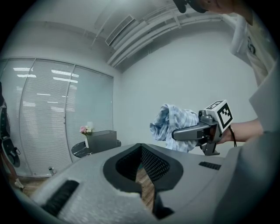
* **line length point (159, 99) to the cloth seen at (173, 125):** 45 inches.
* **deeper object, point (171, 140) vs point (163, 65):** Point (163, 65).
* **lens-to-cloth seen at (173, 125) distance:** 6 inches.
* **point (156, 134) depth:** 10 inches.
* **point-to-point distance point (156, 134)–point (163, 65):** 60 inches.
* **sensor-to-point (159, 99) distance:** 49 inches.
